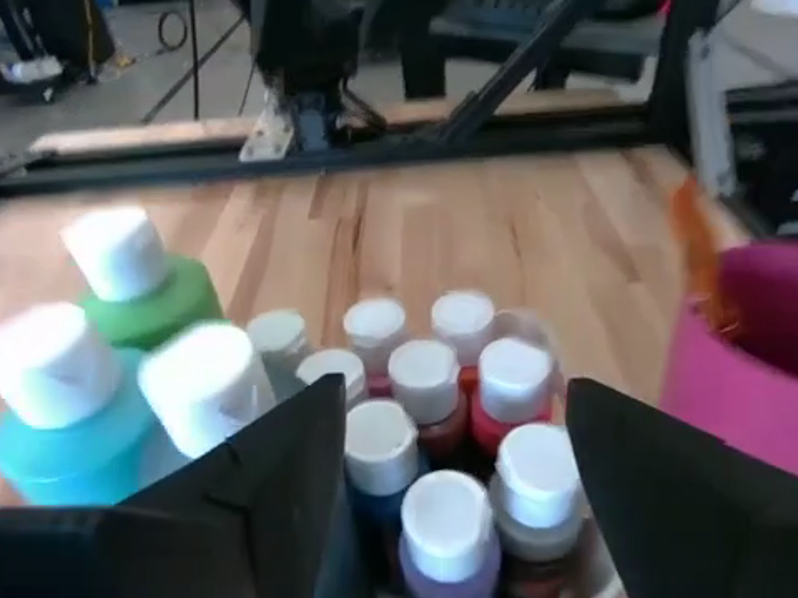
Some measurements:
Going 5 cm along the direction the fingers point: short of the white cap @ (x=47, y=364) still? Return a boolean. false
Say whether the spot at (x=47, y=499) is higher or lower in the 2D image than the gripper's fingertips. lower
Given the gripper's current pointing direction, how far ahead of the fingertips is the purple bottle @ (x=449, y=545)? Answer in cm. around 2.5 cm
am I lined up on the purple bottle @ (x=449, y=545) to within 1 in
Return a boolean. false
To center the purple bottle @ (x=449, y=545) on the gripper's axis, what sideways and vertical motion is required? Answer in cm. 0.2 cm right / 6.3 cm down
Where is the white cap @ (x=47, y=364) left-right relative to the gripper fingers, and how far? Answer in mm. 100 mm left
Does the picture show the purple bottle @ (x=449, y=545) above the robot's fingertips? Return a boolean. false
